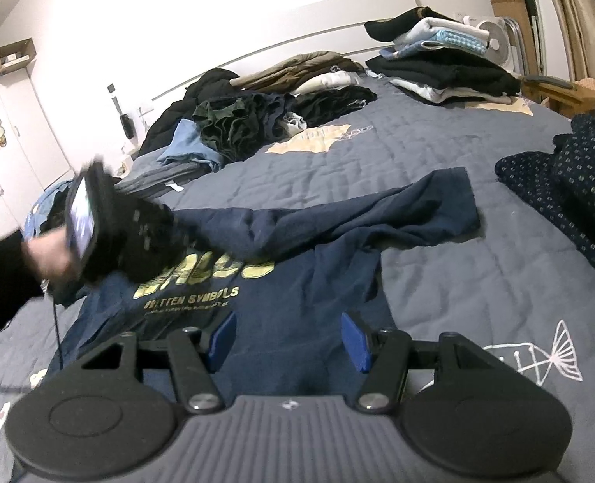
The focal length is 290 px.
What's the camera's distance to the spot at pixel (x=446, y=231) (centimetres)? About 26.5 cm.
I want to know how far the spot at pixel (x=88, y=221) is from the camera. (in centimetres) About 19.6 cm.
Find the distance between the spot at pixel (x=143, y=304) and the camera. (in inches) About 13.7 in.
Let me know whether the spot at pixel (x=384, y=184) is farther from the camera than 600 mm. No.
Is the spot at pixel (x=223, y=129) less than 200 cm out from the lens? Yes.
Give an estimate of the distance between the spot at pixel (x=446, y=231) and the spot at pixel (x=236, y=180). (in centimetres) About 45.9 cm.
